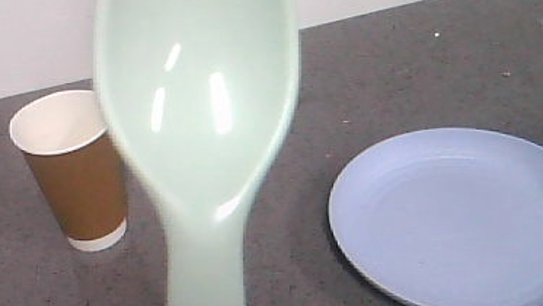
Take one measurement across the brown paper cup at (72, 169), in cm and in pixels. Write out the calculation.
Actual size ≈ 14.7 cm
Edge pixels: (45, 96), (103, 248)
Size in the image = √((103 - 45)² + (248 - 96)²) = 163 px
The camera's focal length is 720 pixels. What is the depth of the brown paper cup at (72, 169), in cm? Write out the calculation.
Depth = focal length × actual size / size in the image = 720 × 14.7 / 163 = 64.9 cm
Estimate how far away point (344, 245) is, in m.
0.59
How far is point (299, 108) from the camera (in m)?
0.79
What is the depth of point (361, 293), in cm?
58.4
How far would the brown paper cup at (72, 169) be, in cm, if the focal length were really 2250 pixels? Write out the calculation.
Depth = focal length × actual size / size in the image = 2250 × 14.7 / 163 = 202.9 cm
